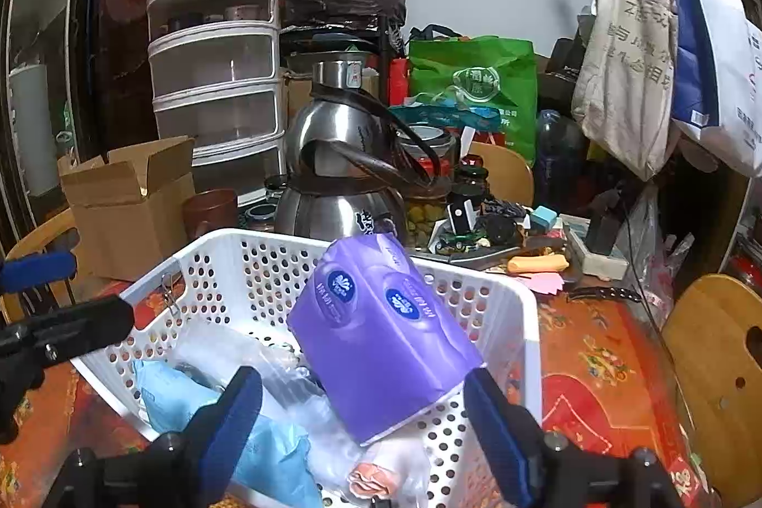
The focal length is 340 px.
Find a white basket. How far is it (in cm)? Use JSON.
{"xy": [245, 279], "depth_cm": 34.4}
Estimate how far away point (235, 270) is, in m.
0.338
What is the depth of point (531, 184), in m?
0.778
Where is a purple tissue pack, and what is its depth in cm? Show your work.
Position in the image: (386, 349)
Edges: (325, 253), (424, 408)
Span in the image = sqrt((424 - 325)**2 + (408 - 253)**2) = 184 px
True span ~ 11.6 cm
Distance from the camera = focal length * true span / span in the image = 340 * 11.6 / 184 = 21.4 cm
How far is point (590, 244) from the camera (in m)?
0.473
